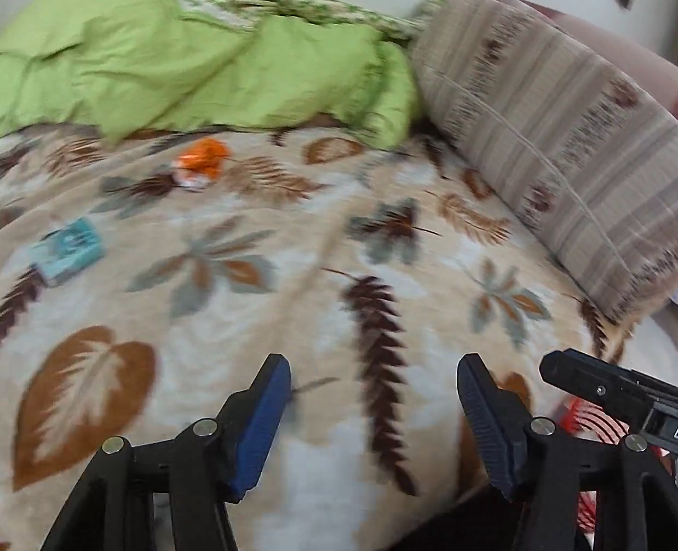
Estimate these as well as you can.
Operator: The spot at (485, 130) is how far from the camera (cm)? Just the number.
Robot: 59.6
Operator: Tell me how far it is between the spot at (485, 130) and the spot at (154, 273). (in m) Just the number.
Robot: 0.635
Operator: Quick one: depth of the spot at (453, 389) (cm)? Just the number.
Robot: 29.0
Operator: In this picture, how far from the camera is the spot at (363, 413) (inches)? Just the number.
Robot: 10.1
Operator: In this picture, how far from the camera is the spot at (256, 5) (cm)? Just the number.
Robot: 55.4
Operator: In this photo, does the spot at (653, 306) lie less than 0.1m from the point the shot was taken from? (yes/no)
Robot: no
